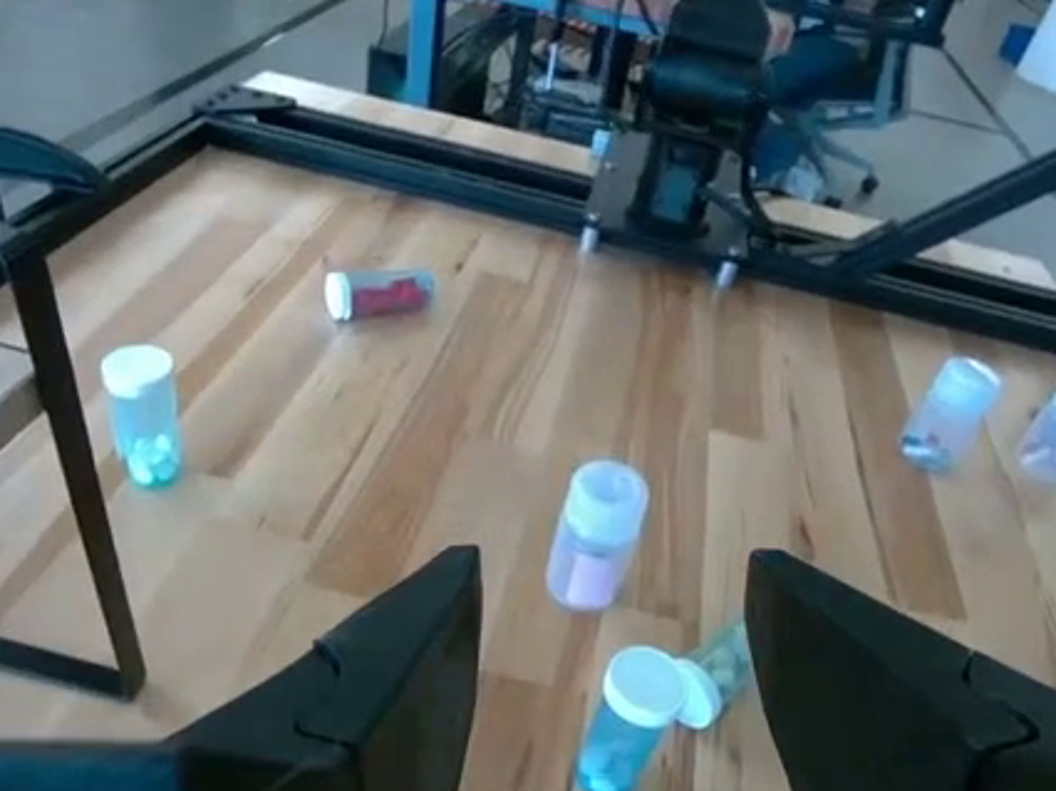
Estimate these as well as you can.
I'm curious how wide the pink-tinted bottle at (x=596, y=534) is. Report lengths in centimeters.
Approx. 3.2 cm.
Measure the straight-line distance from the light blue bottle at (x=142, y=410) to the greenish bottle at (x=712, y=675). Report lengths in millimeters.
Approx. 258 mm.
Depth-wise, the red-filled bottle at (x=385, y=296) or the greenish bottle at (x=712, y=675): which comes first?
The greenish bottle.
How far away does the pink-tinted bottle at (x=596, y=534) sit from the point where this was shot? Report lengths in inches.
Approx. 12.6 in.
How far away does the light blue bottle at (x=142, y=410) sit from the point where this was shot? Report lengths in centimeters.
Approx. 33.3 cm.
